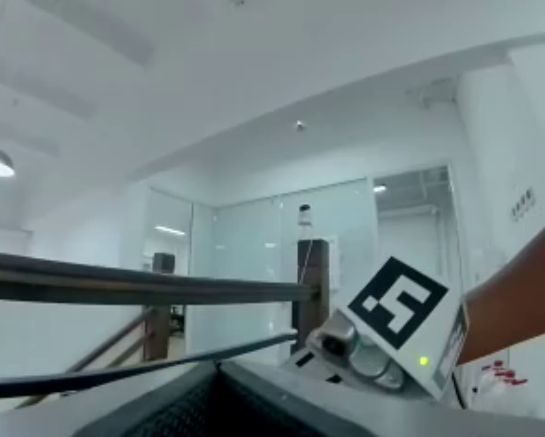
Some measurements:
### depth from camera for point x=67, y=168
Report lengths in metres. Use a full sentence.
Point x=67, y=168 is at a depth of 4.51 m.

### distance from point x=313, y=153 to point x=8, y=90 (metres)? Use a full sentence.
Measured in 3D, the distance from point x=313, y=153 to point x=8, y=90 is 5.18 m.

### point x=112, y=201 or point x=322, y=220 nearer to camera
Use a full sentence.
Of point x=112, y=201 and point x=322, y=220, the shallower in depth is point x=112, y=201.

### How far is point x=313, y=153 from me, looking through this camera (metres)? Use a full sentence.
The range from the camera to point x=313, y=153 is 4.58 m.

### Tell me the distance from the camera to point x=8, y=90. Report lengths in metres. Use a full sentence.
The picture puts point x=8, y=90 at a depth of 3.11 m.

